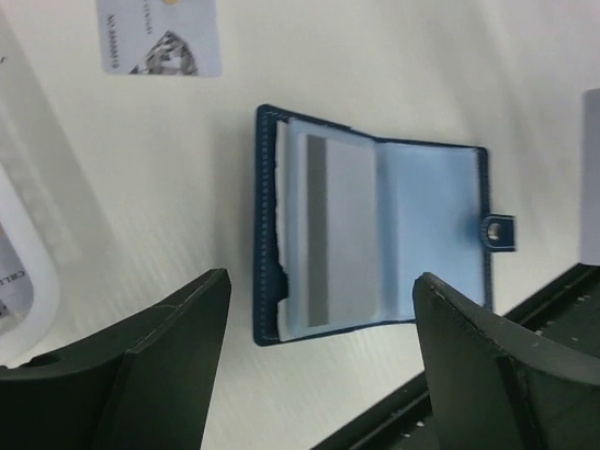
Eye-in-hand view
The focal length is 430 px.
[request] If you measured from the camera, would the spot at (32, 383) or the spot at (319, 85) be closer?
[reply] The spot at (32, 383).
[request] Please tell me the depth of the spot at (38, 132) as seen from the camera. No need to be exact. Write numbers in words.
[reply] Nineteen centimetres.
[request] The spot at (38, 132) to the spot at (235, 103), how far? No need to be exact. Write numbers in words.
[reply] Nine centimetres.
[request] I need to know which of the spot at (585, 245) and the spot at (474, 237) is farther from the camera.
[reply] The spot at (474, 237).
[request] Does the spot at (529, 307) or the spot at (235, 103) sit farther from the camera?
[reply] The spot at (529, 307).
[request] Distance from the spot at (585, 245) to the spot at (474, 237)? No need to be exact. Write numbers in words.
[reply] Six centimetres.
